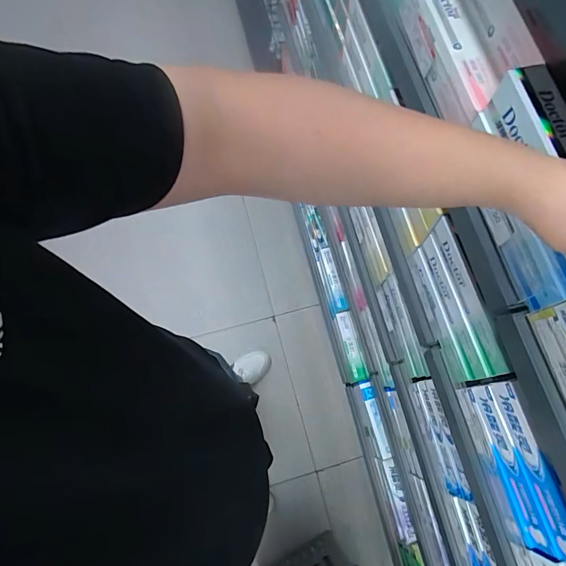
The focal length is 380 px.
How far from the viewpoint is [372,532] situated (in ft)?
4.079

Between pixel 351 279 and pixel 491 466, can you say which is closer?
pixel 491 466

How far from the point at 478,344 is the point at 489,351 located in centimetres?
2.5

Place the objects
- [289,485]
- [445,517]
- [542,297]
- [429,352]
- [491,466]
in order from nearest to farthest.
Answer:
[542,297]
[491,466]
[429,352]
[445,517]
[289,485]

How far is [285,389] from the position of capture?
1.405 m

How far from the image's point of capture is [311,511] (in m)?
1.235

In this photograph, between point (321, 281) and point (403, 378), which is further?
point (321, 281)

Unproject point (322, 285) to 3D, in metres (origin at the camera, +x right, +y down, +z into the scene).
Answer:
(0.141, 0.010, 1.314)

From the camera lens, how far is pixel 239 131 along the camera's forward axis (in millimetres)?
285

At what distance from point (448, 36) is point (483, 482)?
64.9 centimetres

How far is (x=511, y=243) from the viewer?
405 millimetres

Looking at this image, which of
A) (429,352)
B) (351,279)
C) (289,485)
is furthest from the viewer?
(289,485)

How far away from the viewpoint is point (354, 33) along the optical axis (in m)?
0.698

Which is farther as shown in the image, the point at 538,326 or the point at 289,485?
the point at 289,485

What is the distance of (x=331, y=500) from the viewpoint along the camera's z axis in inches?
50.99

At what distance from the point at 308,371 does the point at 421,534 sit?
0.629 metres

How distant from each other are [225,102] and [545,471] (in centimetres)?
53.4

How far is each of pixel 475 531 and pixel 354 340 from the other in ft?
1.997

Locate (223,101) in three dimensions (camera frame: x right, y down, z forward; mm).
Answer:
(-41, -130, 277)

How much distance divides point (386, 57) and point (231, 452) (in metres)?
0.669

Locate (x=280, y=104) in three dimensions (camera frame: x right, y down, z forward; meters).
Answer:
(-0.001, -0.128, 0.275)

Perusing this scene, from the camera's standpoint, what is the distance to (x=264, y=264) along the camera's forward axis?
1525mm

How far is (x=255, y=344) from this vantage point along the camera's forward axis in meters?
1.466
